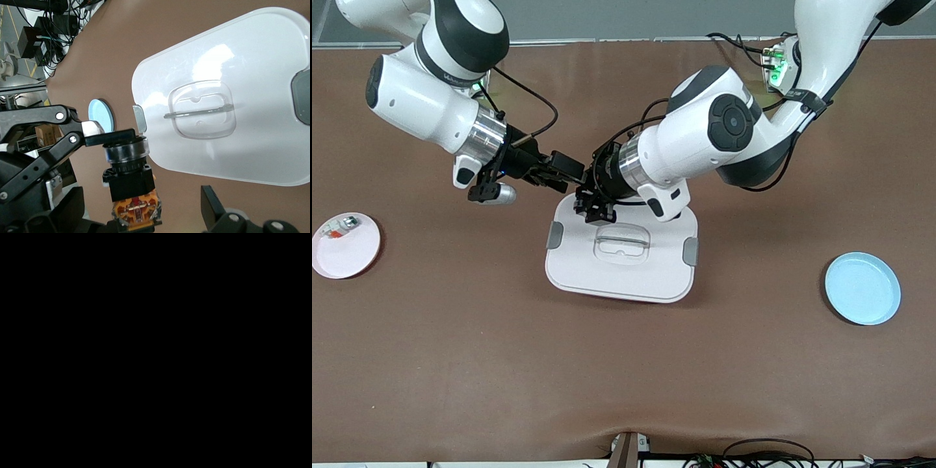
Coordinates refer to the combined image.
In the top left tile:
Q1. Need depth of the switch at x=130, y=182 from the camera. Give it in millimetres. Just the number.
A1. 139

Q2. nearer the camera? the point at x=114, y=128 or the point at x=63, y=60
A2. point at x=114, y=128

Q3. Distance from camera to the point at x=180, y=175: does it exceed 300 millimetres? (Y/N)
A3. Y

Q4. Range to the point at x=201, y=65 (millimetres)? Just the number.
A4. 309

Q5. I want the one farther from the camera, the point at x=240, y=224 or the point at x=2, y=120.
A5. point at x=2, y=120

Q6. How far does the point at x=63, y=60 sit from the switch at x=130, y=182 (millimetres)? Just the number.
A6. 987

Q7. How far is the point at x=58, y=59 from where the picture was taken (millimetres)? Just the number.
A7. 999

